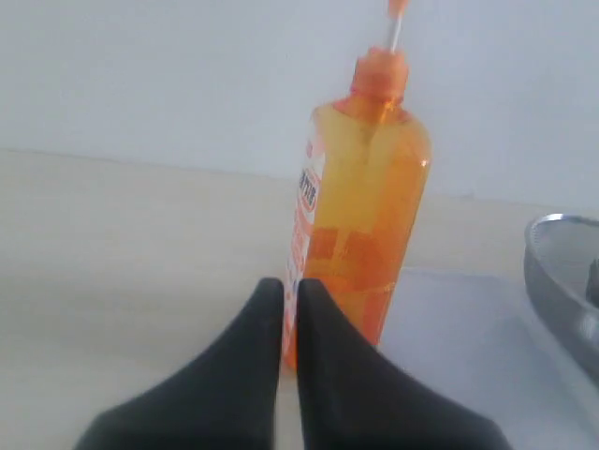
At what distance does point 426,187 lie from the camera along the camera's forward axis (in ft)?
2.377

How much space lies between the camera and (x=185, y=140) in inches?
26.20

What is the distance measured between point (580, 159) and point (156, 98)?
2.095 feet

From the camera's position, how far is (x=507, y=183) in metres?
0.727

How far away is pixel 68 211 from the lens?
535 millimetres

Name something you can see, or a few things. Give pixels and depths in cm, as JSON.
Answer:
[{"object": "orange soap bottle", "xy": [360, 216], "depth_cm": 31.3}]

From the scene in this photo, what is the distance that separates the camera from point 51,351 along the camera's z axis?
13.98 inches

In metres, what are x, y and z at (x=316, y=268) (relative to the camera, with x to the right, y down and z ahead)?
(0.014, 0.047, 0.332)

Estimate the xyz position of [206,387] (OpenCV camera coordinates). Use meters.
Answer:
(-0.013, 0.026, 0.066)

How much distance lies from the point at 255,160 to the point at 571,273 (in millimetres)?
425

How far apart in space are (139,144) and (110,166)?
1.98 inches

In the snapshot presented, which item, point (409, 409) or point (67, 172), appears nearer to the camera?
point (409, 409)

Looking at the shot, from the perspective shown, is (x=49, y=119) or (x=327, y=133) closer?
(x=327, y=133)

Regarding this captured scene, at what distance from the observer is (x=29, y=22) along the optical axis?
583mm

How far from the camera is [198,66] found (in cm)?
61.9

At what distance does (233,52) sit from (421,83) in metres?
0.262

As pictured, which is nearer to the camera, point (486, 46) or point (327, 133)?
point (327, 133)

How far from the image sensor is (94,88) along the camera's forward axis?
2.046 ft
